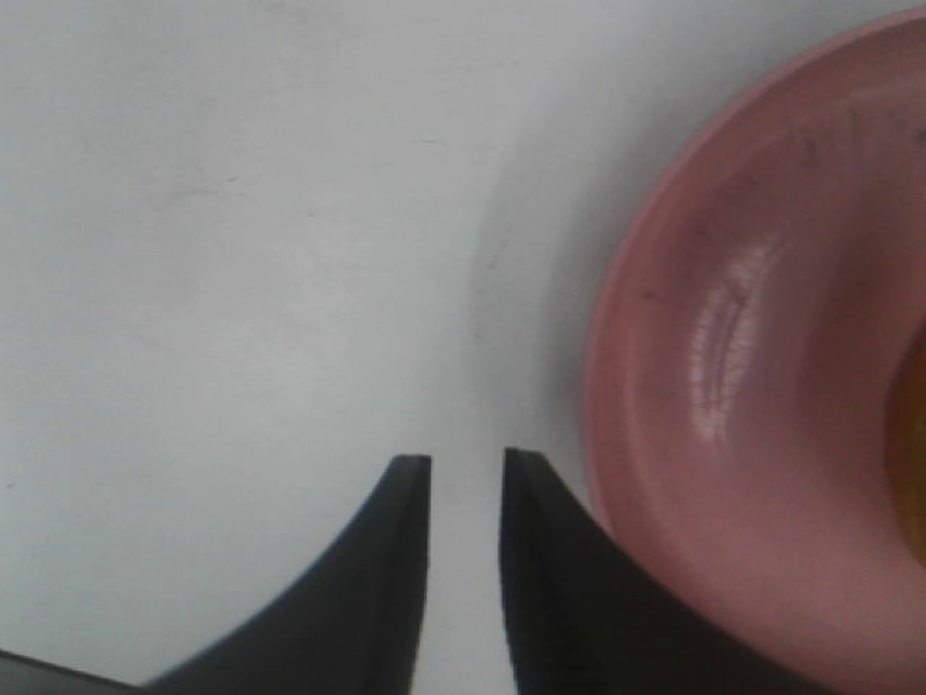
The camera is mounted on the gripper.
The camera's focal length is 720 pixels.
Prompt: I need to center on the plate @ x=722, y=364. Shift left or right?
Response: right

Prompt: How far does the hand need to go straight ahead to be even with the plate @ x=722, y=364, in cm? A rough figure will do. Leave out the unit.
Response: 10

